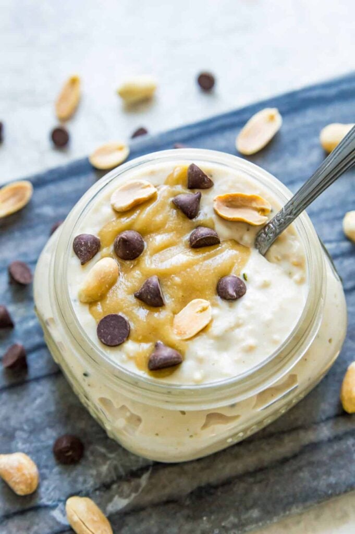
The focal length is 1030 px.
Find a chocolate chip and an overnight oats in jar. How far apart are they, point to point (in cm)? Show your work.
Chocolate chip: at (163, 357), depth ≈ 30.7 cm
Overnight oats in jar: at (186, 303), depth ≈ 31.9 cm
Offset in the image plane ≈ 1.7 cm
Depth offset = 31.9 − 30.7 = 1.2 cm
Straight-line distance = √(offset in the image plane² + depth offset²) = √(1.7² + 1.2²) = 2.1 cm
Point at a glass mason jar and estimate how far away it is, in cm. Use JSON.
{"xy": [203, 403], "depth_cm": 31.4}
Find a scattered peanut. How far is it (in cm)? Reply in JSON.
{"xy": [242, 207], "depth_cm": 33.0}
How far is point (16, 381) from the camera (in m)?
0.36
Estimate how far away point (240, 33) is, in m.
0.42
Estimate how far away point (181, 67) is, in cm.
41.6
